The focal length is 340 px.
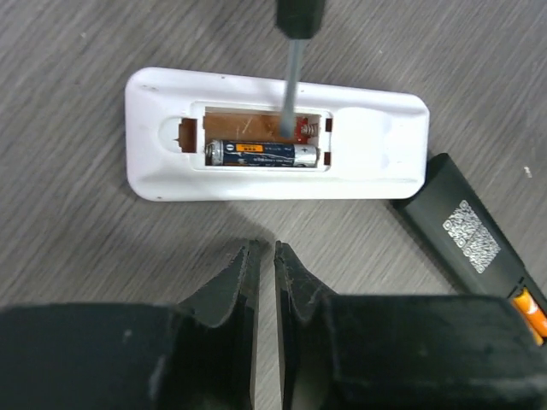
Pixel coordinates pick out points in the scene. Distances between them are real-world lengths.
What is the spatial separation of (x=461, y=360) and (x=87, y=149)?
0.138m

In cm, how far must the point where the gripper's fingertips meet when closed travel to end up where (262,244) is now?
0.7

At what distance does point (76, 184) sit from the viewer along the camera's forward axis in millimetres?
129

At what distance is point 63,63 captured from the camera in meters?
0.123

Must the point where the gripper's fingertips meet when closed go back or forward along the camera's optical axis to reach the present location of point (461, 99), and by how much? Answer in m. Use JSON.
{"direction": "forward", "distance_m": 0.031}

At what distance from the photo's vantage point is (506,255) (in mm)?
185

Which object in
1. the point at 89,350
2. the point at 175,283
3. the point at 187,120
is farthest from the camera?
the point at 175,283

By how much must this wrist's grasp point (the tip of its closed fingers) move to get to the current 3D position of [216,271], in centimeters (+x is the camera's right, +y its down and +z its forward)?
(-2.3, 1.1, 0.1)

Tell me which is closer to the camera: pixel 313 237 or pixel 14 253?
pixel 14 253

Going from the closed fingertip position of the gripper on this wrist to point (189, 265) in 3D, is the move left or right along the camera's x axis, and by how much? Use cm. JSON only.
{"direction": "left", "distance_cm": 3.4}

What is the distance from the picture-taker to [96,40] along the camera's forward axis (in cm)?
12.5

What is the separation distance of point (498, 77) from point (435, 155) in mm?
64

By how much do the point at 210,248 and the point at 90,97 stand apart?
3.02 inches

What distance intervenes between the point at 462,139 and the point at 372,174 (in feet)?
0.251

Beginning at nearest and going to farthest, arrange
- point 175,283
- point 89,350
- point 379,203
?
point 89,350, point 175,283, point 379,203

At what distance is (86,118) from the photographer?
0.128 metres

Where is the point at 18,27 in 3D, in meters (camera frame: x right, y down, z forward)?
(-0.091, -0.064, 0.118)

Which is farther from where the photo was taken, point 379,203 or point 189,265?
point 379,203

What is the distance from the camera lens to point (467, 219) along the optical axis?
6.80 inches

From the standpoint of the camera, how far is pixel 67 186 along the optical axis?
12.8cm

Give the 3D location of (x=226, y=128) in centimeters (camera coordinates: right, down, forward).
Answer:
(-1.8, -3.0, 12.8)

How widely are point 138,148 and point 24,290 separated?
2.86 inches

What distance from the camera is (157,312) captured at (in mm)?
34

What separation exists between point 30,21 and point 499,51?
0.733 ft

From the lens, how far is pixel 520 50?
189mm

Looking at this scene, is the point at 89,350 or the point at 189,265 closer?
the point at 89,350

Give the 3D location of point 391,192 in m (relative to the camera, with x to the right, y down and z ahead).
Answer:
(0.054, -0.007, 0.153)
